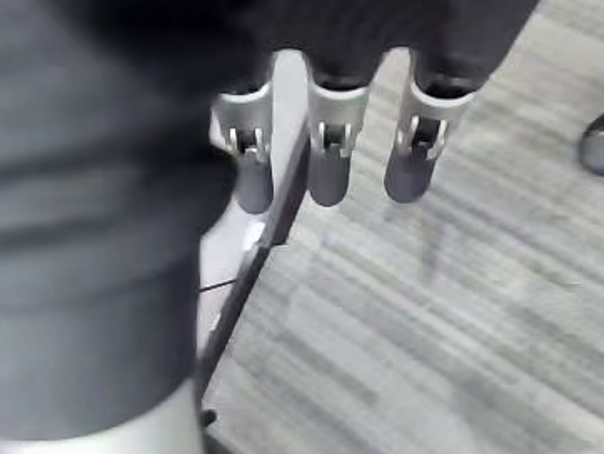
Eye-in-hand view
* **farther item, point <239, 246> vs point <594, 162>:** point <239, 246>
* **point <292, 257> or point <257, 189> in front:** point <257, 189>
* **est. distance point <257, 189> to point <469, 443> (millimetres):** 594
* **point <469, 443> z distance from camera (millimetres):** 629
